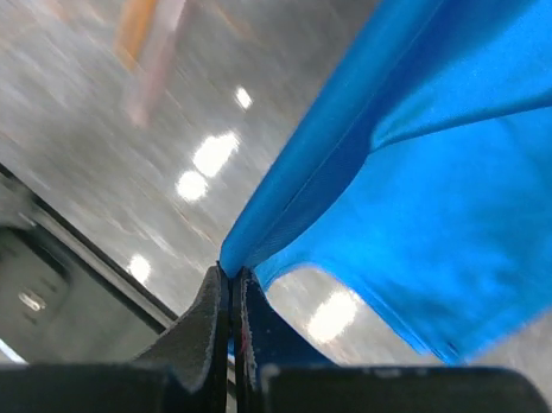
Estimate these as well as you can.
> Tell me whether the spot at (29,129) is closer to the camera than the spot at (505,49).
No
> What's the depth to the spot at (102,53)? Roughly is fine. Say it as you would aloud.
Twenty-nine centimetres
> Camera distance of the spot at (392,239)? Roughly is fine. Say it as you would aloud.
Twenty-seven centimetres
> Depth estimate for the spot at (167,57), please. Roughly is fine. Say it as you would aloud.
Twenty-eight centimetres
